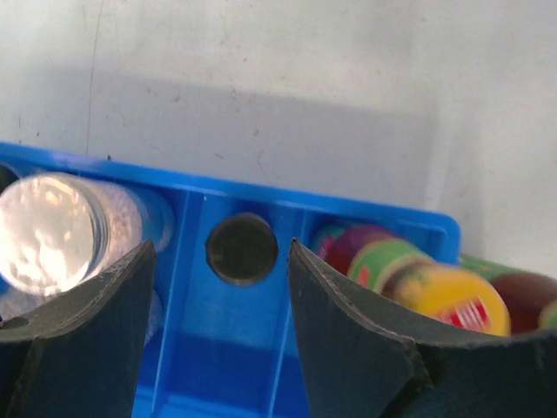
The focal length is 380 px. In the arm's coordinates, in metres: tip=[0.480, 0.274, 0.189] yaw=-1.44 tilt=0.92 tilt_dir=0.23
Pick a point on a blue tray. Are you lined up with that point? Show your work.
Blue tray: at (219, 361)
Spot straight below the gripper: (235, 241)
Offset right in the image ≈ -0.025 m
Offset up in the image ≈ -0.110 m
Image right, in the arm's axes = (cos(yaw), sin(yaw)) = (cos(-1.44), sin(-1.44)) = (0.130, -0.991)
Image up, in the arm's axes = (-sin(yaw), cos(yaw)) = (0.991, 0.130)
Move = offset right × image right + offset up × image up = -0.025 × (0.130, -0.991) + (-0.110) × (0.991, 0.130) = (-0.112, 0.010) m
Goal = tip + move = (0.480, 0.274) + (-0.112, 0.010) = (0.368, 0.284) m
Distance to move = √((-0.112)² + 0.010²) = 0.112 m
Lined up (within 0.02 m)? 0.112 ≥ 0.02, so no
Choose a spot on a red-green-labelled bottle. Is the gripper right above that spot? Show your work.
Red-green-labelled bottle: at (545, 304)
Spot straight below the gripper: (235, 241)
Offset right in the image ≈ 0.156 m
Offset up in the image ≈ -0.031 m
Image right, in the arm's axes = (cos(yaw), sin(yaw)) = (cos(-1.44), sin(-1.44)) = (0.130, -0.991)
Image up, in the arm's axes = (-sin(yaw), cos(yaw)) = (0.991, 0.130)
Move = offset right × image right + offset up × image up = 0.156 × (0.130, -0.991) + (-0.031) × (0.991, 0.130) = (-0.010, -0.159) m
Goal = tip + move = (0.480, 0.274) + (-0.010, -0.159) = (0.470, 0.115) m
Distance to move = √((-0.010)² + (-0.159)²) = 0.159 m
Lined up (within 0.02 m)? 0.159 ≥ 0.02, so no
